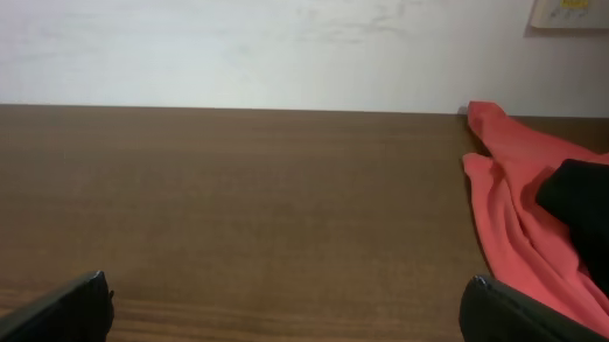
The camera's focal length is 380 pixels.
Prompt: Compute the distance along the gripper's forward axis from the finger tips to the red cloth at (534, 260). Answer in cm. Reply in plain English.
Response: Around 18.4 cm forward.

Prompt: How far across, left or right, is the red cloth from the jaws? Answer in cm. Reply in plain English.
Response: Estimate: 21.2 cm right.

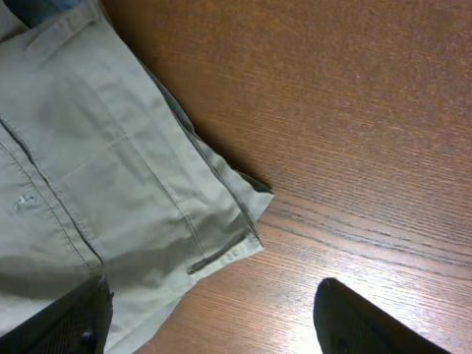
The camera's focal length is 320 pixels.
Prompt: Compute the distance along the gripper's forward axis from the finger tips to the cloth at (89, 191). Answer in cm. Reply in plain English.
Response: Around 14.8 cm forward.

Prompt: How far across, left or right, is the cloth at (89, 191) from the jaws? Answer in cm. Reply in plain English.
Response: Estimate: 9.6 cm left.

